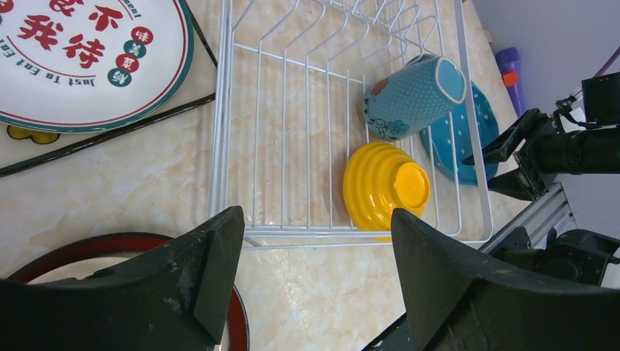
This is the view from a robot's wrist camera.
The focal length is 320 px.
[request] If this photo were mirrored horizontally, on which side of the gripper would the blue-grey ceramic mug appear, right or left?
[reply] left
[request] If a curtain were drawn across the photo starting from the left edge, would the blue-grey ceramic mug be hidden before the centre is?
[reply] no
